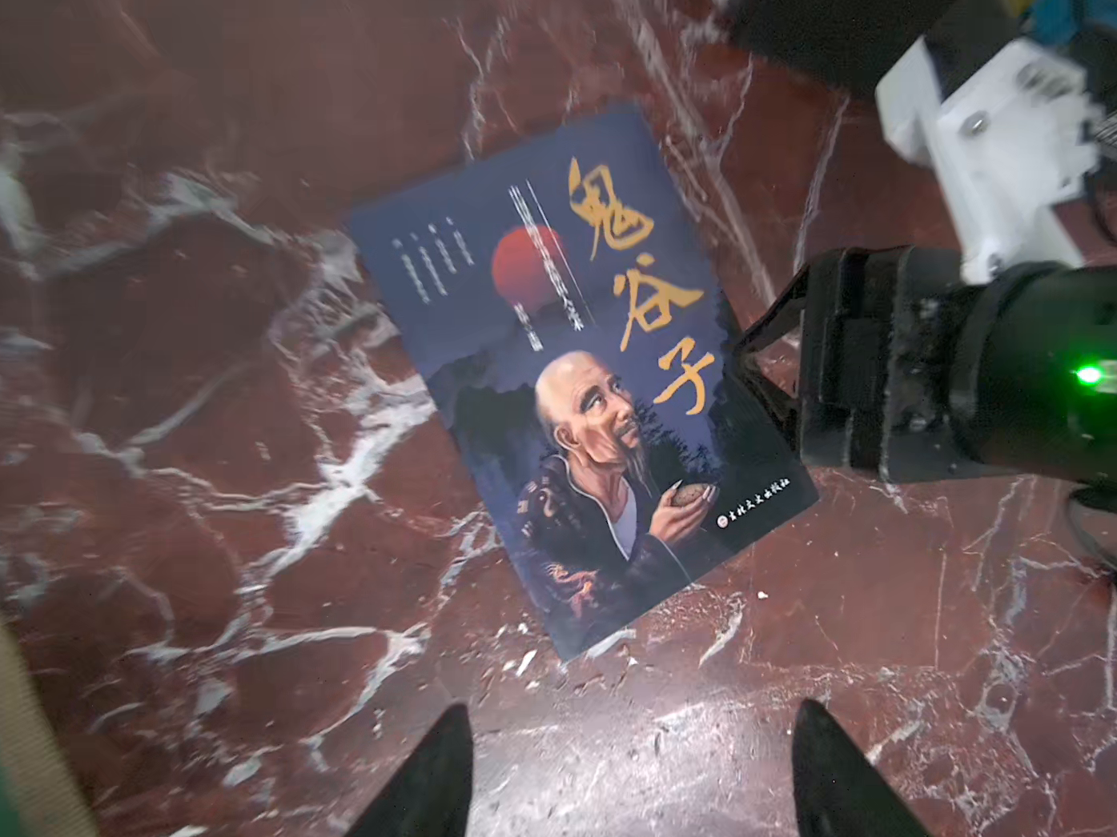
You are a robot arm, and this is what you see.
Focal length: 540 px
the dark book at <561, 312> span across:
5.8 inches
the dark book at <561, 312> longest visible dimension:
8.2 inches
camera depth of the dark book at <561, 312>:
10.0 inches
